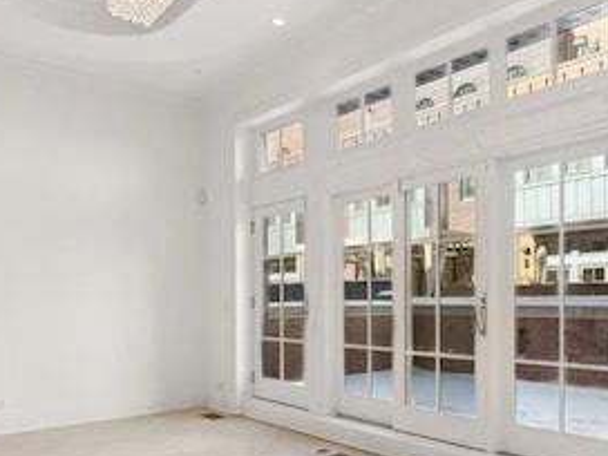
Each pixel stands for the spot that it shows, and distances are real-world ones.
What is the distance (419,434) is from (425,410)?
0.20 metres

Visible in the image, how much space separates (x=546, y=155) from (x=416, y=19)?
1411 millimetres

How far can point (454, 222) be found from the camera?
4.18 m

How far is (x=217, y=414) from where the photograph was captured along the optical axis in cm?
624

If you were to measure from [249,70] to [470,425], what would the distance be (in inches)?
157

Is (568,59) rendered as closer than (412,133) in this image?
Yes

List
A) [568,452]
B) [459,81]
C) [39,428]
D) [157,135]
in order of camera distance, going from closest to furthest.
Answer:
[568,452], [459,81], [39,428], [157,135]

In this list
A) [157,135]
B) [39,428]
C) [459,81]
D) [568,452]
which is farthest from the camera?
[157,135]

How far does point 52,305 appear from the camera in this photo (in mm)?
6107

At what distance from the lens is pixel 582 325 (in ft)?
10.9

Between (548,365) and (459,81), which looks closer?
(548,365)

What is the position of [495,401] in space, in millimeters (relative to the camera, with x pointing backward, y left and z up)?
(-3698, -1273, -1147)

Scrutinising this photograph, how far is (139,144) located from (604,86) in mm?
4861

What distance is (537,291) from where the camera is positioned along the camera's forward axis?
3581 mm

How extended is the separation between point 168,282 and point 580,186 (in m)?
4.61

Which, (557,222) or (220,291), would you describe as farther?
(220,291)

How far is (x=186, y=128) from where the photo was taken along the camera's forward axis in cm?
706

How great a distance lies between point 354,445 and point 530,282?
205 cm

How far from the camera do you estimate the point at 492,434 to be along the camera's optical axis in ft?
12.0

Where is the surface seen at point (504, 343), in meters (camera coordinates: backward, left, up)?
(-3.73, -1.33, -0.76)

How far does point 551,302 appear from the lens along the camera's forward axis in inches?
137

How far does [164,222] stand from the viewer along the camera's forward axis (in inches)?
269

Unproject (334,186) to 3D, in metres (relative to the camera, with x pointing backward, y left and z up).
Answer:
(-5.27, -0.30, 0.33)
